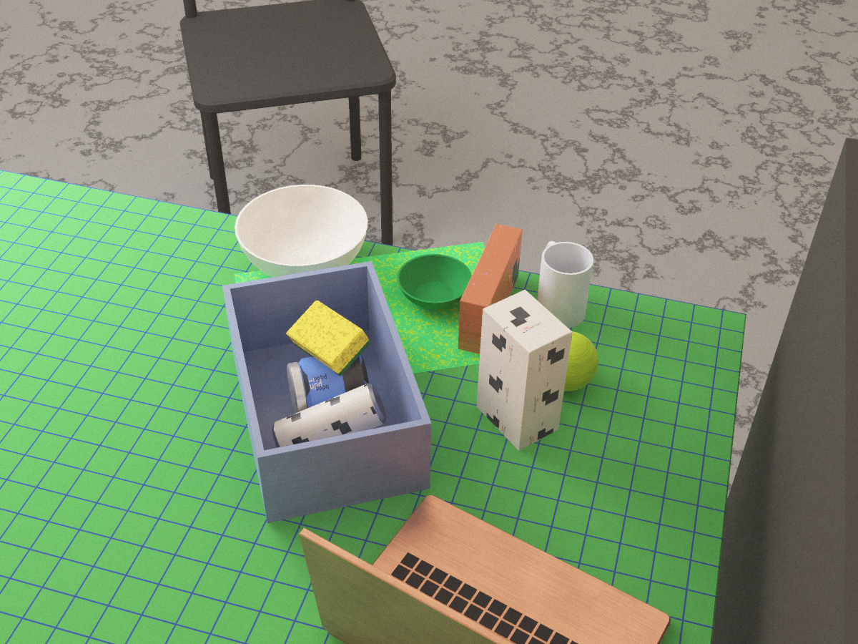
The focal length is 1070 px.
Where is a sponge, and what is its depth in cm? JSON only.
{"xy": [329, 337], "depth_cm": 133.4}
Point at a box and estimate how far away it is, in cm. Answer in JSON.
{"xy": [489, 283], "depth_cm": 144.6}
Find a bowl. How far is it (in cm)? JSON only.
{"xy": [433, 280], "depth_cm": 158.1}
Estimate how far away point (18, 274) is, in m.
1.587
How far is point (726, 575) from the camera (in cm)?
162.3
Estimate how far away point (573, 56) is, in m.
3.319
